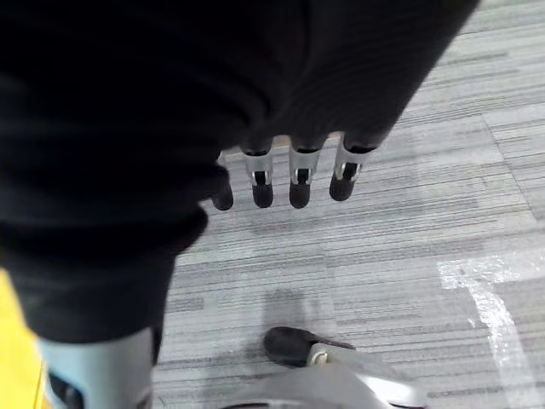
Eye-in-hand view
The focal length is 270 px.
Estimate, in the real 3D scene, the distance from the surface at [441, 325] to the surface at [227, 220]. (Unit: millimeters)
About 480 mm
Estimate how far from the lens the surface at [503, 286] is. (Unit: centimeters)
About 49.2 cm
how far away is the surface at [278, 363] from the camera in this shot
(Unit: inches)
About 20.2 in
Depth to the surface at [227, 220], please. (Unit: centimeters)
About 65.2 cm
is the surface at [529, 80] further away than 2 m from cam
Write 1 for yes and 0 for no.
0
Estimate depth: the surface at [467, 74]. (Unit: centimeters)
About 66.3 cm
